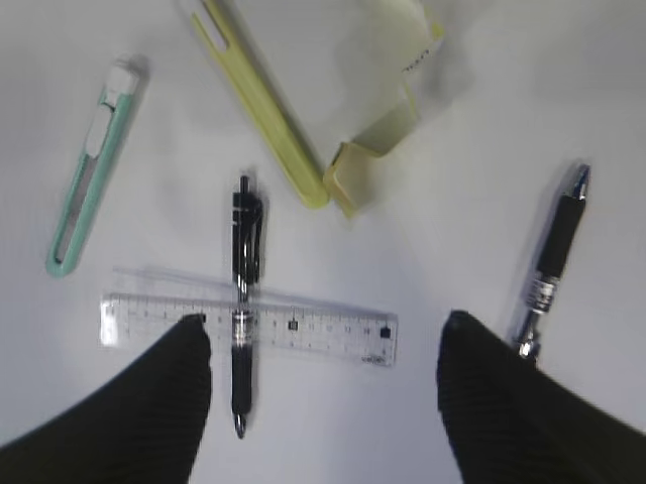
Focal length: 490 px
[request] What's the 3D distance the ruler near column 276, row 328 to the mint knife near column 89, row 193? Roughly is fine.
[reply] 13 centimeters.
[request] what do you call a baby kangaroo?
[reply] a joey
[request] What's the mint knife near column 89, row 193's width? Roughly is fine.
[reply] 2 centimeters.
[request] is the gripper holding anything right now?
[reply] no, nothing
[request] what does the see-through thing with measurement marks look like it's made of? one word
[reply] plastic
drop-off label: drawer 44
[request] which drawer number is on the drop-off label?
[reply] the drop-off label says drawer 44.
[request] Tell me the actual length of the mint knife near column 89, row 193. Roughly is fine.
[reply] 13 centimeters.
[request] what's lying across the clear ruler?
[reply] a black pen
